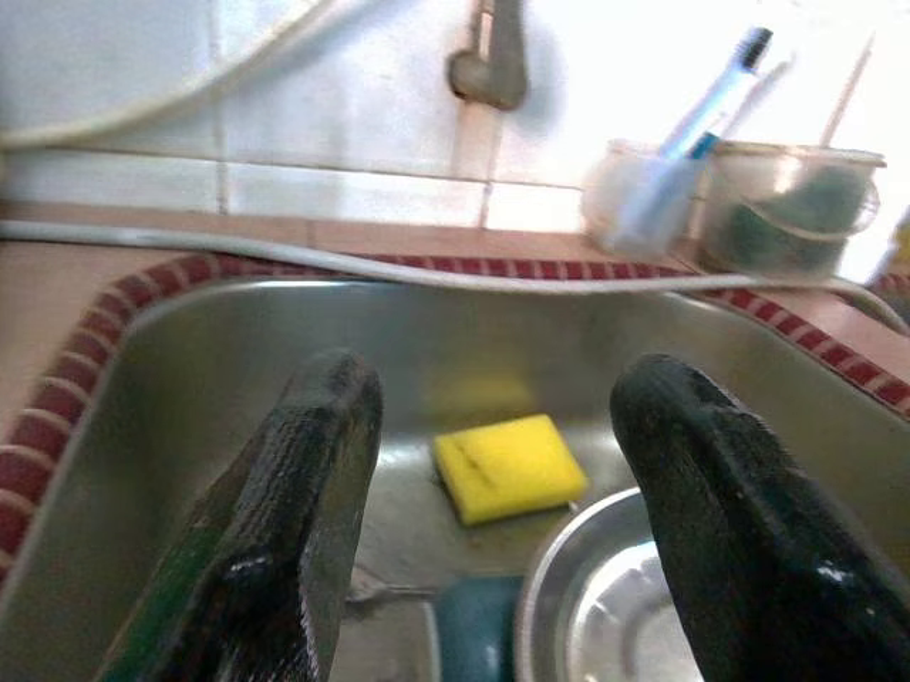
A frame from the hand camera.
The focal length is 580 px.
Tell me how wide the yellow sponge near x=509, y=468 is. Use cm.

~6.5 centimeters

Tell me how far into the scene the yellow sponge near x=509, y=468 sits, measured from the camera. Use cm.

~39.8 centimeters

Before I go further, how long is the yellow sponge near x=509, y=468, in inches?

~3.7 inches

